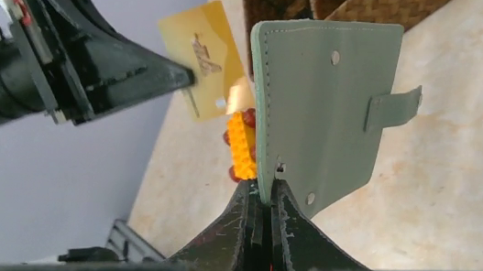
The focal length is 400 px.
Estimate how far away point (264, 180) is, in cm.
12.6
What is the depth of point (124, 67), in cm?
30.4
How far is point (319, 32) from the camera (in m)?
0.148
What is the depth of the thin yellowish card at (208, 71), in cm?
30.2
